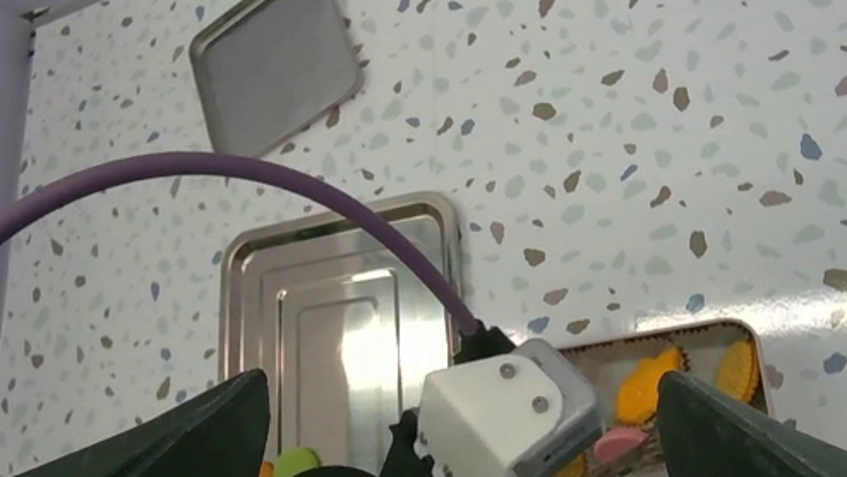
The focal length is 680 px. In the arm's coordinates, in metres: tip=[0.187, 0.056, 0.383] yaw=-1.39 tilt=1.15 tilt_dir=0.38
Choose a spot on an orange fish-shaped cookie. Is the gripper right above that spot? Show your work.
Orange fish-shaped cookie: pixel (638, 395)
Spot straight below the gripper: (678, 442)
Offset right in the image ~ -0.022 m
Offset up in the image ~ 0.031 m
Image right, in the arm's axes = (cos(yaw), sin(yaw)) = (cos(-1.39), sin(-1.39)) = (0.180, -0.984)
Image up, in the arm's axes = (-sin(yaw), cos(yaw)) = (0.984, 0.180)
Move = offset right * image right + offset up * image up = -0.022 * (0.180, -0.984) + 0.031 * (0.984, 0.180) = (0.027, 0.027) m
Target = tip + move = (0.187, 0.056) + (0.027, 0.027) = (0.214, 0.083) m
Length of the move = sqrt(0.027**2 + 0.027**2) = 0.038 m
Lined up (within 0.02 m)? 0.038 >= 0.02, so no
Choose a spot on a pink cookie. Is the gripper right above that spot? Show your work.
Pink cookie: pixel (619, 441)
Spot straight below the gripper: (678, 442)
Offset right in the image ~ -0.034 m
Offset up in the image ~ -0.001 m
Image right, in the arm's axes = (cos(yaw), sin(yaw)) = (cos(-1.39), sin(-1.39)) = (0.180, -0.984)
Image up, in the arm's axes = (-sin(yaw), cos(yaw)) = (0.984, 0.180)
Move = offset right * image right + offset up * image up = -0.034 * (0.180, -0.984) + (-0.001) * (0.984, 0.180) = (-0.007, 0.033) m
Target = tip + move = (0.187, 0.056) + (-0.007, 0.033) = (0.180, 0.089) m
Length of the move = sqrt((-0.007)**2 + 0.033**2) = 0.034 m
Lined up (within 0.02 m)? 0.034 >= 0.02, so no
